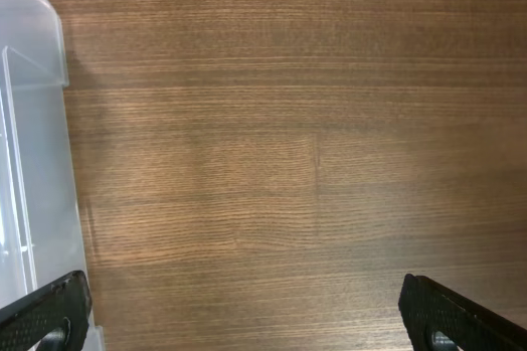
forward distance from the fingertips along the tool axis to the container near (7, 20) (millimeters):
109
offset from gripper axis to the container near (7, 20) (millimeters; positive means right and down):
-126, -71
